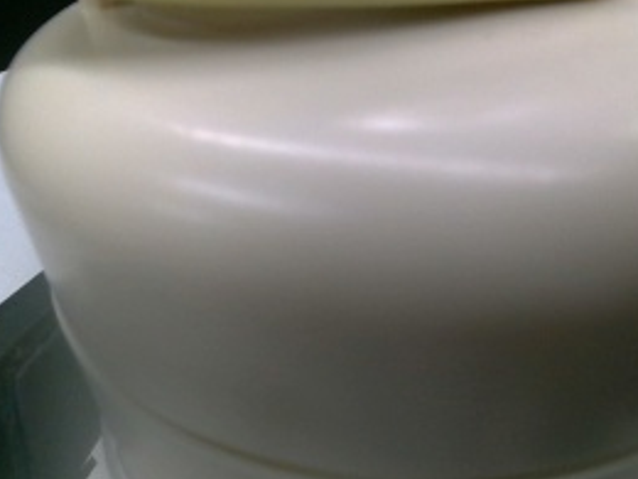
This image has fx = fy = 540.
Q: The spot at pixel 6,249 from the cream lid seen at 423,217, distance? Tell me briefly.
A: Approximately 0.215 m.
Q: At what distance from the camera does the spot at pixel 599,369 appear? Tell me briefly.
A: Close to 0.053 m.
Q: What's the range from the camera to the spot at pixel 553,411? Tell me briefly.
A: The depth is 0.054 m.
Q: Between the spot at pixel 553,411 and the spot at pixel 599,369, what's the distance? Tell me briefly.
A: About 0.006 m apart.
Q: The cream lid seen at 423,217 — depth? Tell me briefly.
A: The cream lid seen at 423,217 sits about 0.050 m away.
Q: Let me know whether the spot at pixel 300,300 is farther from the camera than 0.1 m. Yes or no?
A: no
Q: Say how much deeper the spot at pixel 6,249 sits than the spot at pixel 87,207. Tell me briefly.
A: That's about 0.159 m.
